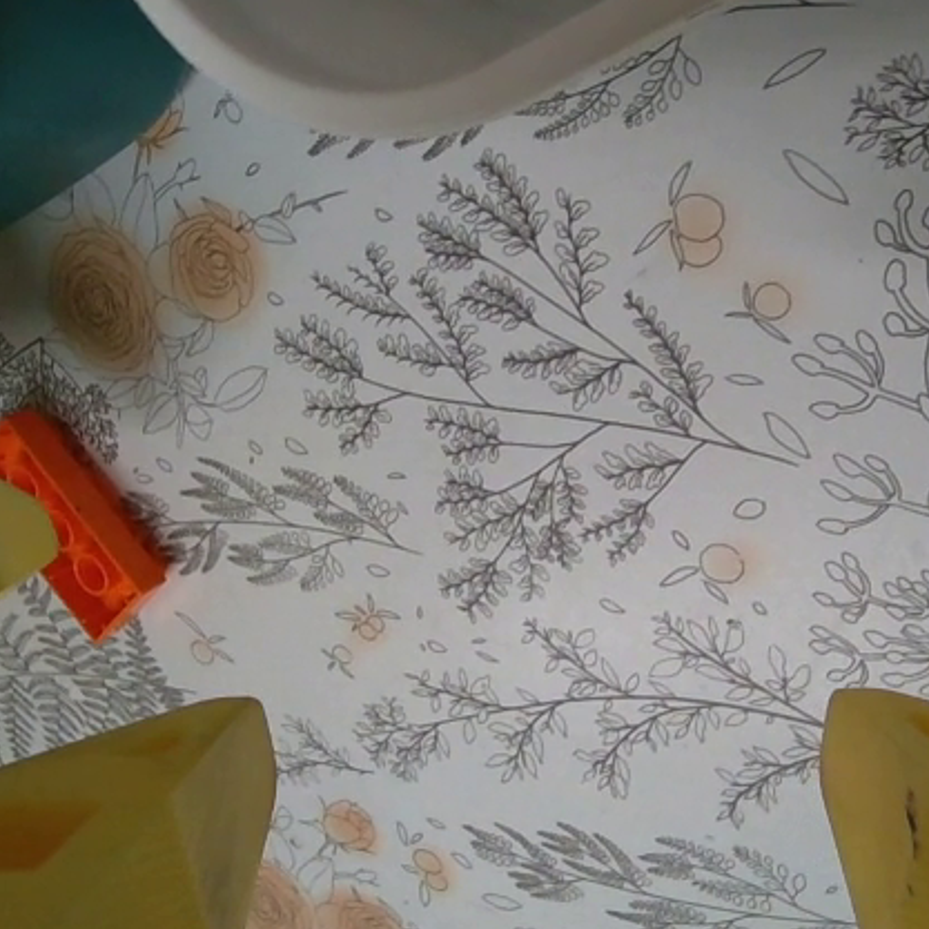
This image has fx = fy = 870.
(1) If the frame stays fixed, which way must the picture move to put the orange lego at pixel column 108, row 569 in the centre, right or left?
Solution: right
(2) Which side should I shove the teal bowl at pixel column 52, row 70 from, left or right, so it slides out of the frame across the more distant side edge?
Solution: left
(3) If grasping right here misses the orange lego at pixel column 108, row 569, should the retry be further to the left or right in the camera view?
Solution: left
